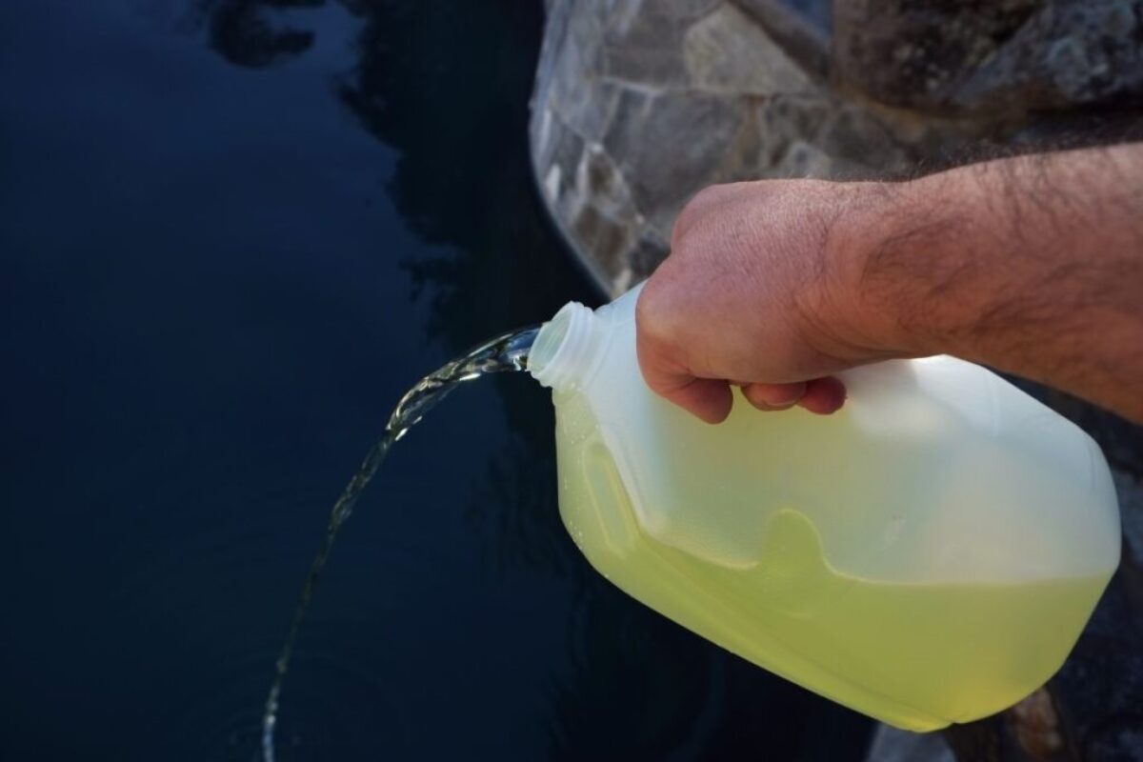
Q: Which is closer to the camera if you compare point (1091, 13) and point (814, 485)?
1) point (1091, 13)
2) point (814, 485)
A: 2
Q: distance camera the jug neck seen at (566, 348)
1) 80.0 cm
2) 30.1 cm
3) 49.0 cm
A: 1
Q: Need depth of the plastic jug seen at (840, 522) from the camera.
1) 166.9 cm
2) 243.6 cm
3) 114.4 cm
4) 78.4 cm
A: 4
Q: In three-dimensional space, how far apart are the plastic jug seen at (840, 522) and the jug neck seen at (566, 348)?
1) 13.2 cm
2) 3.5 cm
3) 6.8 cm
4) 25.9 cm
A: 1
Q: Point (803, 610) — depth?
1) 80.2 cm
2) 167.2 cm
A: 1
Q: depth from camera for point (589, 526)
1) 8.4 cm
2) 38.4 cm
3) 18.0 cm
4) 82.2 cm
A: 4
